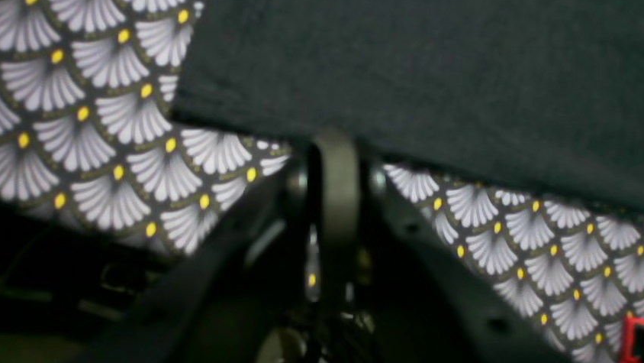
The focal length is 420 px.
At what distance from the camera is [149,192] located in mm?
189

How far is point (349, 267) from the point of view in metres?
0.101

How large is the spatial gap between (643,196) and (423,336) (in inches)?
9.78

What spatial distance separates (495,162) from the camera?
22.4 cm

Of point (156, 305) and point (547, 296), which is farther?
point (547, 296)

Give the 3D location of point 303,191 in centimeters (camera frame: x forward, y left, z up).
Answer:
(9.8, 0.4, -0.2)

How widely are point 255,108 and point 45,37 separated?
9.6 cm

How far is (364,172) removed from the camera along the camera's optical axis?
3.93 inches

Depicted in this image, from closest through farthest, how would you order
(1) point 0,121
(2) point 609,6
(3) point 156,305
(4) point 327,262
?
(3) point 156,305 < (4) point 327,262 < (1) point 0,121 < (2) point 609,6

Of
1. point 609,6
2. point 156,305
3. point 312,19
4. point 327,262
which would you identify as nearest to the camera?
point 156,305

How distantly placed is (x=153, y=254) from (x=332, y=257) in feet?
0.396

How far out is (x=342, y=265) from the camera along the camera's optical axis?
0.100 metres

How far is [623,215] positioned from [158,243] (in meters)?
0.264

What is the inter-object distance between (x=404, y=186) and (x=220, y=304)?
0.160 meters

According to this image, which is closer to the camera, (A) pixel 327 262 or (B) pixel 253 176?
(A) pixel 327 262

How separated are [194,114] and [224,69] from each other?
0.026 metres

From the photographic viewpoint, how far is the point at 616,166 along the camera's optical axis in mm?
245

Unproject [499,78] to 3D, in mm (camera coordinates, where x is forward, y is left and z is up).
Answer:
(231, -99, 57)

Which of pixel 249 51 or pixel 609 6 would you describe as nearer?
pixel 249 51

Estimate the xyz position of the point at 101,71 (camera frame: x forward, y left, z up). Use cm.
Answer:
(18.8, 9.9, 5.0)

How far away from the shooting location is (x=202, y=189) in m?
0.195

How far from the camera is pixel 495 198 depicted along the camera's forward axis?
0.228 metres

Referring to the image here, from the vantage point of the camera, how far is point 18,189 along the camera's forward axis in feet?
0.576
